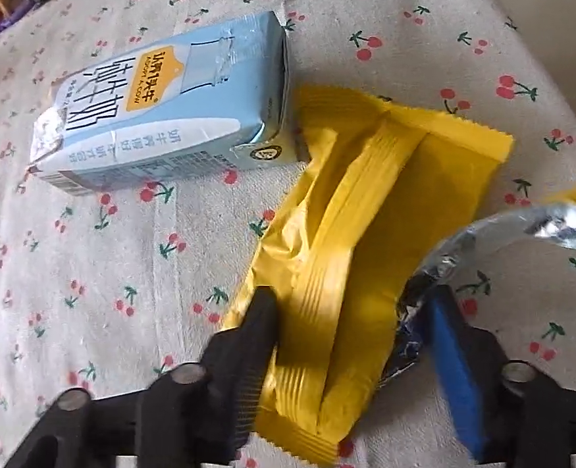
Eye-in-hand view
the spot at pixel [133, 242] distance to camera ... 16 cm
the spot at pixel [256, 223] distance from viewpoint ... 15 cm
farther object (the spot at pixel [72, 328] | the spot at pixel [496, 399]) ... the spot at pixel [72, 328]
